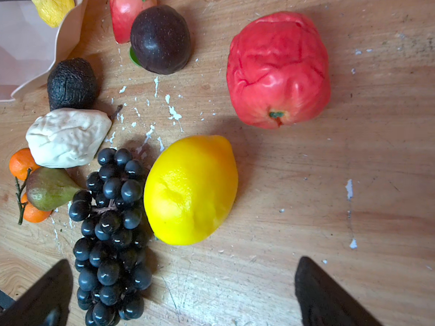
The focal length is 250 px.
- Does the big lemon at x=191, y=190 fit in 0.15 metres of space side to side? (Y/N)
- Y.
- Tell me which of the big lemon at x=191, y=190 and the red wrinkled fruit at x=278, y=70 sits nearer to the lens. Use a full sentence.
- Of the big lemon at x=191, y=190 and the red wrinkled fruit at x=278, y=70, the lower depth value goes to the red wrinkled fruit.
